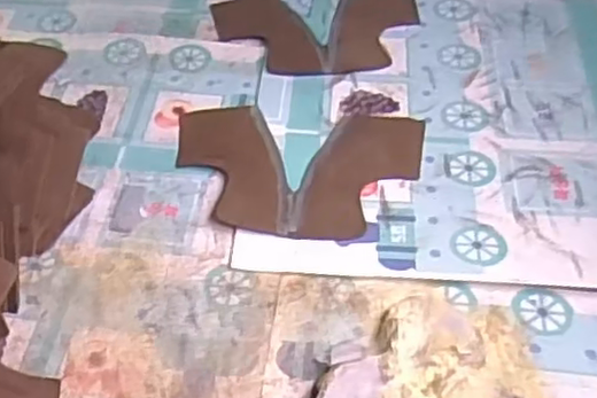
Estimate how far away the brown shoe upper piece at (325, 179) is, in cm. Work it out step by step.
Endpoints: (176, 159), (419, 176)
Physical size ≈ 19.9 cm
Size in the image = √((419 − 176)² + (176 − 159)²) = 244 px
Focal length ≈ 750 px
Depth = focal length × physical size ÷ size in the image = 750 × 19.9 ÷ 244 = 61.2 cm
